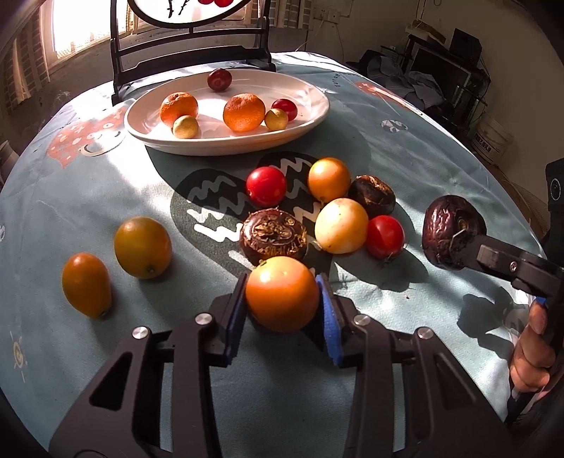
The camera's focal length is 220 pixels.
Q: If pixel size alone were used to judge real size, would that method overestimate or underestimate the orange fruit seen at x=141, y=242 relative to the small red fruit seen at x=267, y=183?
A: overestimate
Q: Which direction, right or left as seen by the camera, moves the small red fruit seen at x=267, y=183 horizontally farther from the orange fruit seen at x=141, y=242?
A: right
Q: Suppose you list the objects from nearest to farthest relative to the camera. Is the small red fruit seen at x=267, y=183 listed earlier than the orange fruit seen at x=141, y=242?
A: no
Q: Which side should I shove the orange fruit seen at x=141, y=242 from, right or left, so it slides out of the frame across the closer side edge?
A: right
